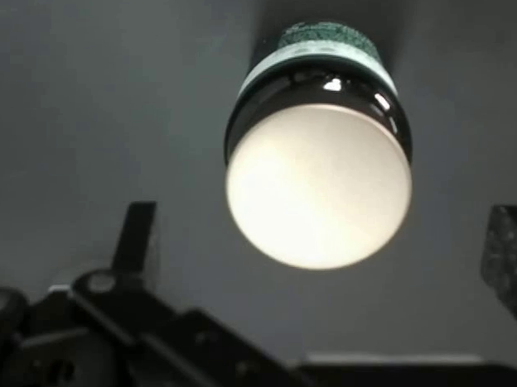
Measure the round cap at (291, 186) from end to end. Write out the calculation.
Real span ≈ 5.3 cm
Edges: (226, 186), (411, 186)
Span in pixels = 411 - 226 = 185 px
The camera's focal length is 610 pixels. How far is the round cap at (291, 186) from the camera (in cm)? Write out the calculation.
Depth = focal length × real span / span in pixels = 610 × 5.3 / 185 = 17.5 cm
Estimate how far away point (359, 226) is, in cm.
17.9
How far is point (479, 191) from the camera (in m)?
0.296
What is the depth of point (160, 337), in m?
0.091
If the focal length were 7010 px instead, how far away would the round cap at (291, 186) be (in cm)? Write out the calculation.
Depth = focal length × real span / span in pixels = 7010 × 5.3 / 185 = 200.8 cm
